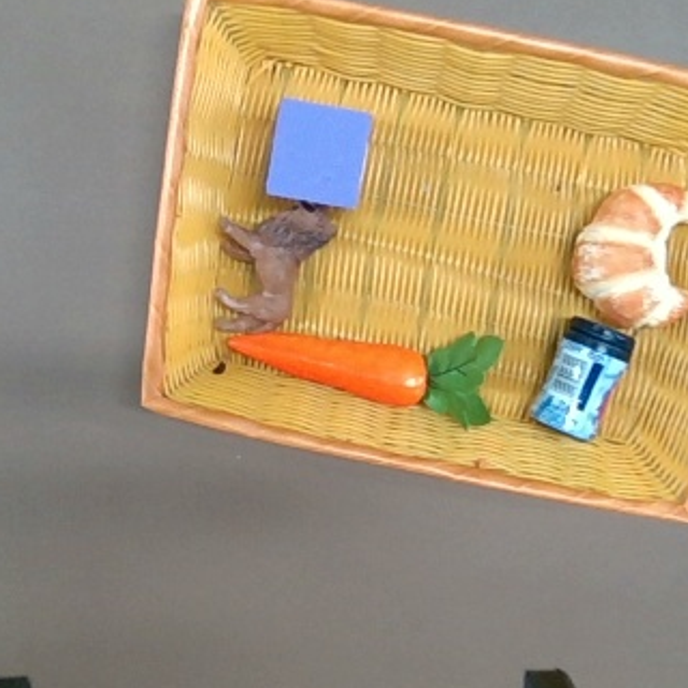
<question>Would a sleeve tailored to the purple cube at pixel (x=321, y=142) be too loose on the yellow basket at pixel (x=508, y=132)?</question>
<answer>no</answer>
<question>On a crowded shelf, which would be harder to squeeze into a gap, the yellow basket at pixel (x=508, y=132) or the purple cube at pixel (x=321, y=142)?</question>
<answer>the yellow basket</answer>
